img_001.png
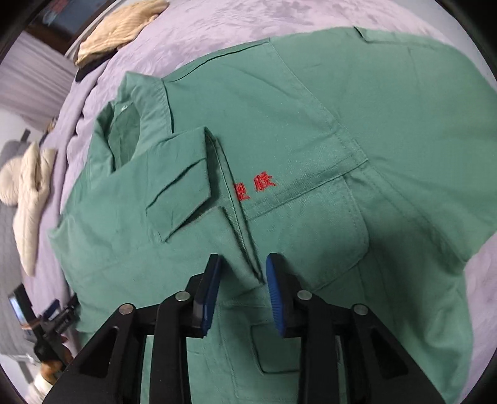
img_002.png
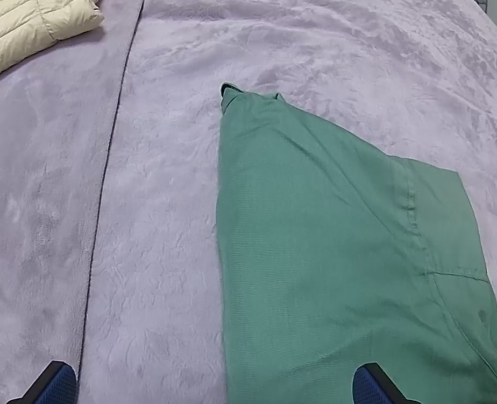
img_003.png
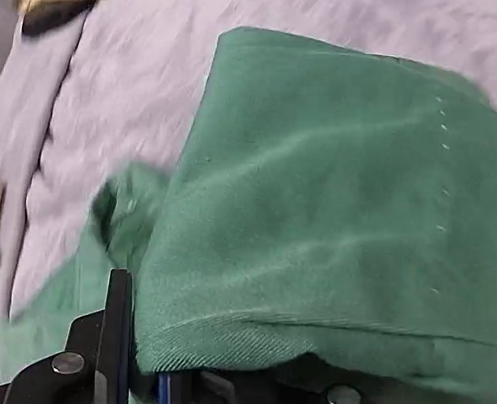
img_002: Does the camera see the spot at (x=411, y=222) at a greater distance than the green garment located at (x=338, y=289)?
Yes
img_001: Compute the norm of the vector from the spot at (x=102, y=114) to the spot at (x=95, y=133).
~3.5 cm
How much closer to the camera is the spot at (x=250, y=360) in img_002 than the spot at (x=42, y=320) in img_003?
25.1 cm
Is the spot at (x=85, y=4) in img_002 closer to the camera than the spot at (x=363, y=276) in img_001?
No
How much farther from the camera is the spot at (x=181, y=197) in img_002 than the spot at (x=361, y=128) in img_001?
21.5 cm
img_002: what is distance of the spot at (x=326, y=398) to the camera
~18.3 cm
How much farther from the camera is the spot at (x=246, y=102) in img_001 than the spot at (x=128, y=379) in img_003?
6.3 cm
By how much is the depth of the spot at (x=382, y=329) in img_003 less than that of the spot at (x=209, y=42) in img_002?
32.9 cm
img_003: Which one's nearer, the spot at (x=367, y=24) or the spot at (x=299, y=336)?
The spot at (x=299, y=336)
